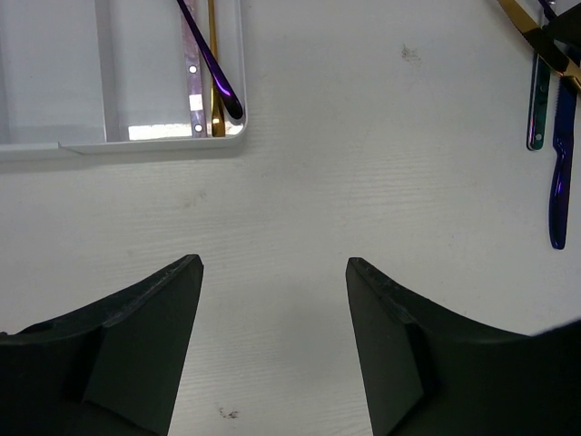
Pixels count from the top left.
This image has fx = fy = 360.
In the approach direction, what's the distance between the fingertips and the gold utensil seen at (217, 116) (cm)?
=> 16.6 cm
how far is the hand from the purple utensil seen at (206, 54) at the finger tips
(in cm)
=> 20.5 cm
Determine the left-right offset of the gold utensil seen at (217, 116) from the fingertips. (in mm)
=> left by 52 mm
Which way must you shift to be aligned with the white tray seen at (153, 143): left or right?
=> left
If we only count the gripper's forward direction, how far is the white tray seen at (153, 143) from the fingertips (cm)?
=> 13.7 cm
